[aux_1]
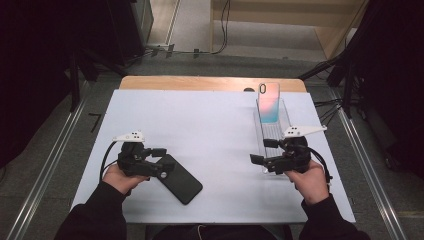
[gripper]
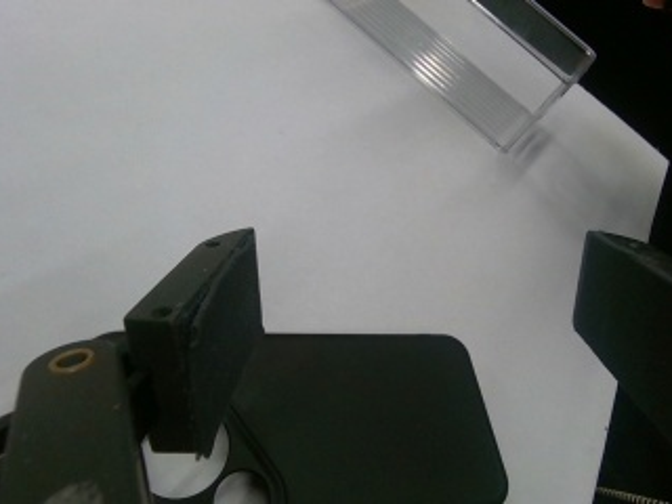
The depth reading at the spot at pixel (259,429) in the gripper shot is 0.16 meters.
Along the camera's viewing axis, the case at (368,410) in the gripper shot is 0.18 meters out.
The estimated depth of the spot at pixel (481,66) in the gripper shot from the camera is 0.42 meters.
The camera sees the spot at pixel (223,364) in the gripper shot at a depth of 0.08 meters.
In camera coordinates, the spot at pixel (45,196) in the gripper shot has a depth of 0.19 meters.
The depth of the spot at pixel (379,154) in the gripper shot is 0.29 meters.
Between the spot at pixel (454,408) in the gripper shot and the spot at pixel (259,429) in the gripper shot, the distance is 0.09 meters.
